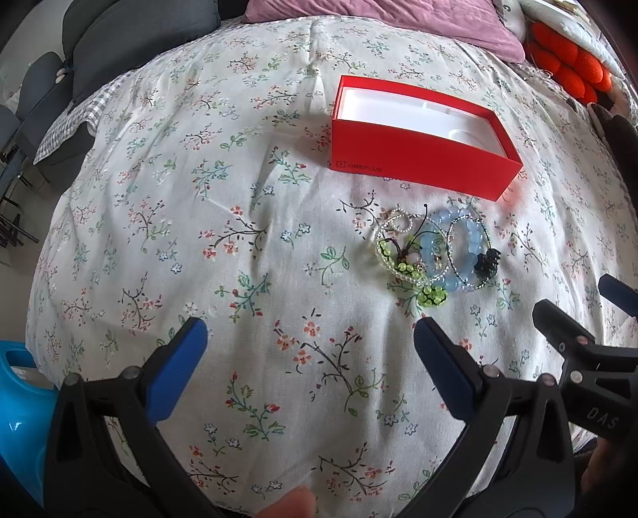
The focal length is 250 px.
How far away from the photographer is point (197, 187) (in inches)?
8.48

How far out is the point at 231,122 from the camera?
0.26m

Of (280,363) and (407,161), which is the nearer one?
(280,363)

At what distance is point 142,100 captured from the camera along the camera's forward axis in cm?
35.5

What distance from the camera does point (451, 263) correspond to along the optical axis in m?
0.17

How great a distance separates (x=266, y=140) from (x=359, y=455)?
0.920 ft

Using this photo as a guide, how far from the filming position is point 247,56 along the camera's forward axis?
1.026 feet

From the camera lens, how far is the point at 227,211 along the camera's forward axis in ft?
0.66

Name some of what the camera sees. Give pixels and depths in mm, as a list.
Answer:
- open red box [419, 139]: 161 mm

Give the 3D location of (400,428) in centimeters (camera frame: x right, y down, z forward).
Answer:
(5.9, 11.5, 12.0)

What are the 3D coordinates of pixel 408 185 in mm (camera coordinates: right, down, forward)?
(90, -60, 204)

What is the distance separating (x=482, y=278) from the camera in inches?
6.47

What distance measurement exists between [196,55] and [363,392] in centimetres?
59.8

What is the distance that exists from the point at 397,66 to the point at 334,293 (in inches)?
14.21

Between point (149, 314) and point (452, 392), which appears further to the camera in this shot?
point (149, 314)

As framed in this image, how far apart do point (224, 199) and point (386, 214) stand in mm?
139

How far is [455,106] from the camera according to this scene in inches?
7.76

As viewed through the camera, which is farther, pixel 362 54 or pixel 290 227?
pixel 362 54
